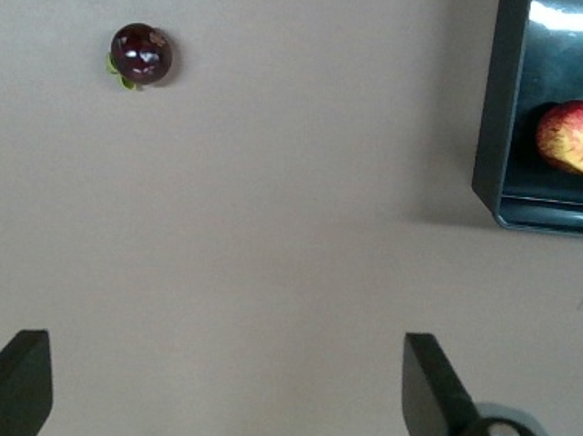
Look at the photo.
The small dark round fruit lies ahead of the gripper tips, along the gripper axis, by 16.4 inches.
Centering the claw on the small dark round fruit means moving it 4.2 inches left and 4.1 inches up.
